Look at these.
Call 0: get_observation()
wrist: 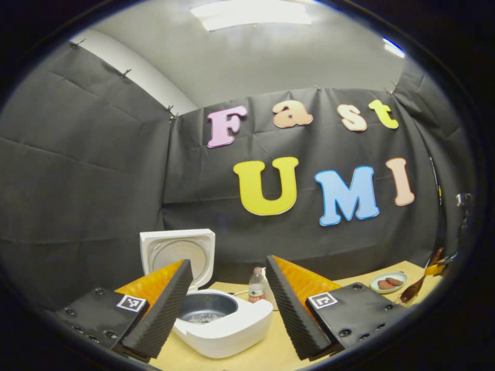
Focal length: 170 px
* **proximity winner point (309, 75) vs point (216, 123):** Point (216, 123).
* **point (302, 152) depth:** 86.9 centimetres.
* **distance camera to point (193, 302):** 41.3 centimetres.
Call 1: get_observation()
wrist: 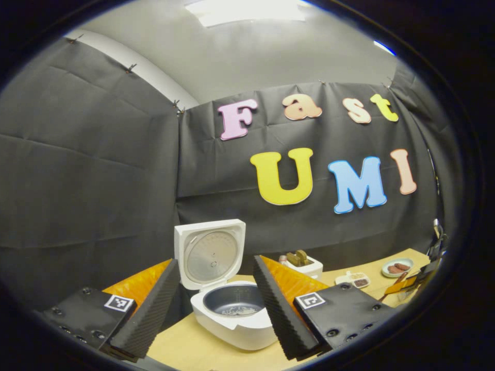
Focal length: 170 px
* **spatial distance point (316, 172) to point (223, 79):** 272.7 centimetres.
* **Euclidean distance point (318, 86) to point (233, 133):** 82.6 centimetres.
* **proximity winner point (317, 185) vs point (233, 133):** Point (317, 185).
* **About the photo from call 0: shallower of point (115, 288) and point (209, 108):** Point (115, 288).
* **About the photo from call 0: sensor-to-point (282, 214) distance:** 80.6 centimetres.
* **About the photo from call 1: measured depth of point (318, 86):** 95.8 centimetres.
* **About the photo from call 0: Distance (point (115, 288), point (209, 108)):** 153.0 centimetres.
